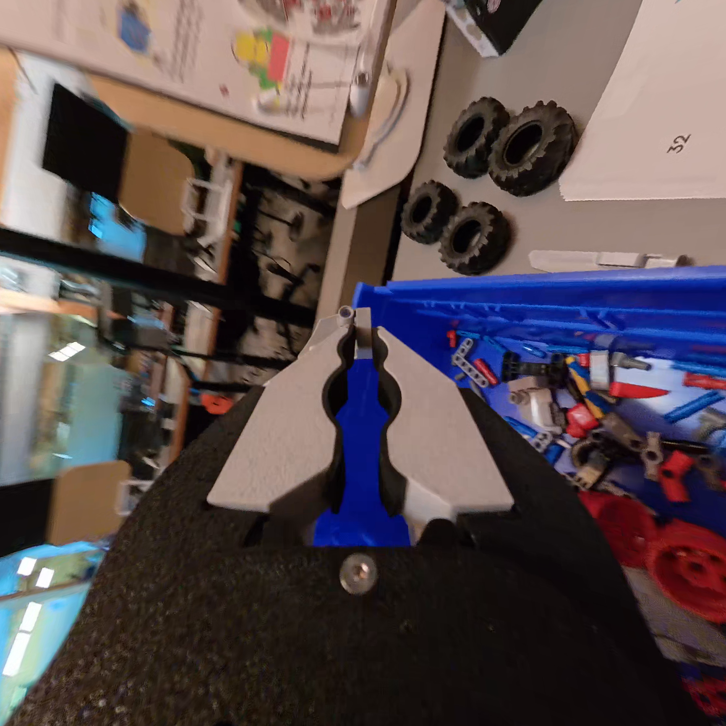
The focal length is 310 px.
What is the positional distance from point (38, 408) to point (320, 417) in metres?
5.758

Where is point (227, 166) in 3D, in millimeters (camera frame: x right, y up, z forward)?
(-628, 916, 1430)

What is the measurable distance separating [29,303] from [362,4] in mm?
5275

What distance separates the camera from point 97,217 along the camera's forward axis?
3448mm

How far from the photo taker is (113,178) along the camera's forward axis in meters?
1.158

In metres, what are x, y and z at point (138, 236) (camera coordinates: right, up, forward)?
(-2.409, 1.359, 3.301)

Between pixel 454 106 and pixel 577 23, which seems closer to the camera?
pixel 577 23

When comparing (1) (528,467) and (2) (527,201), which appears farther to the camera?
(2) (527,201)

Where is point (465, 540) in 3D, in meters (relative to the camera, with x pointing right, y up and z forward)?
(0.020, -0.035, 0.060)

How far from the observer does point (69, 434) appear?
4.144 m

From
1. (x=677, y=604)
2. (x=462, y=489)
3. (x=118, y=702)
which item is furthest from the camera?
(x=677, y=604)

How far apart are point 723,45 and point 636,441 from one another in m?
0.211

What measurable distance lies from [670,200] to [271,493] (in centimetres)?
24.7

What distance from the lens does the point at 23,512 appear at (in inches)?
45.24

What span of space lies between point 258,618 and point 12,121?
5.875m

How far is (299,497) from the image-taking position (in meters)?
0.067

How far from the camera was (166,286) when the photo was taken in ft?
1.850

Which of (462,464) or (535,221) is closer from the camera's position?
(462,464)

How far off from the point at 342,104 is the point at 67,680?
0.349m

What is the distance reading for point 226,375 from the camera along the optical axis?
2.623 m

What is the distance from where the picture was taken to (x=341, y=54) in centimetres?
25.5

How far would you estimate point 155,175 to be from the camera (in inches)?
49.18

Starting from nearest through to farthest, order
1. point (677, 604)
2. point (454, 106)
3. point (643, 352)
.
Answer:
point (677, 604) → point (643, 352) → point (454, 106)
